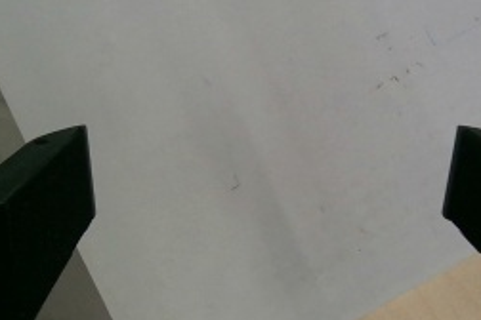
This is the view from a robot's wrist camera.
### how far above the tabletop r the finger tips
approximately 0.138 metres

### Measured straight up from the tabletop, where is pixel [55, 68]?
approximately 0.000 metres

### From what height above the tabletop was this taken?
approximately 0.251 metres

